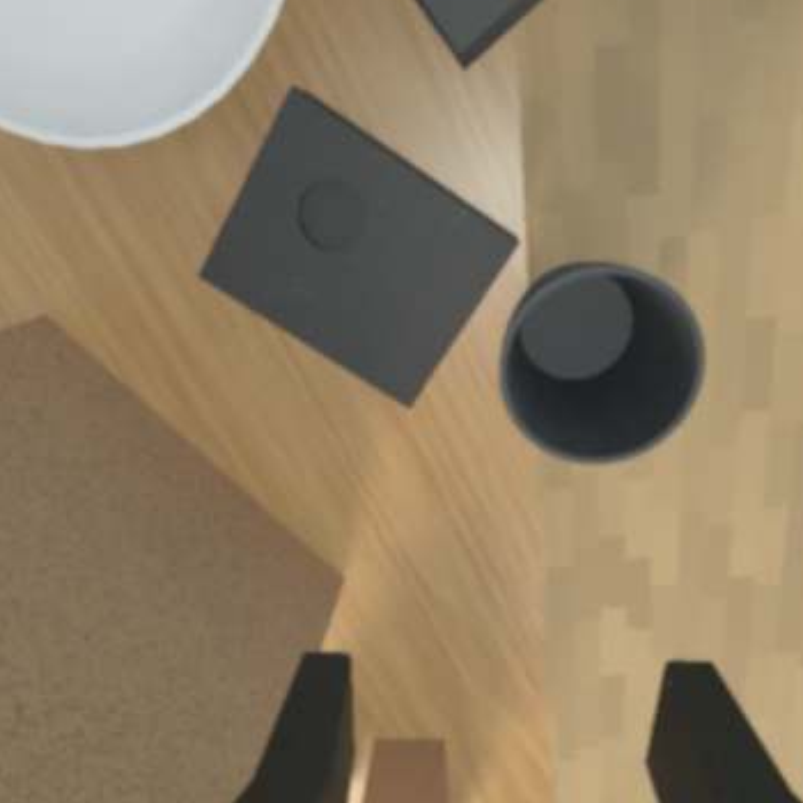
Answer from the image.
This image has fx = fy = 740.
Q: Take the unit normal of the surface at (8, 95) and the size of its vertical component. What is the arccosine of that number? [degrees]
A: roughly 52 deg
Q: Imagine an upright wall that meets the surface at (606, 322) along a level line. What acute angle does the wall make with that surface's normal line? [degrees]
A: roughly 0 deg
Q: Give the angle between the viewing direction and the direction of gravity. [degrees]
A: roughly 18 deg
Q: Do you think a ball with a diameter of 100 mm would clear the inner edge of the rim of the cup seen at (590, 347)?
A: nope
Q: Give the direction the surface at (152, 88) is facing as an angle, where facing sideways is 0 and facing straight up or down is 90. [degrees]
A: roughly 51 deg
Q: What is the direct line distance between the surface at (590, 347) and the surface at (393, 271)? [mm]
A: roughly 79 mm
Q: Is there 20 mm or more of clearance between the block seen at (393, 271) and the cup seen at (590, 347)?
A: nope
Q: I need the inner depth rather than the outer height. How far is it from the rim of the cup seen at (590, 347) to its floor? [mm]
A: roughly 64 mm
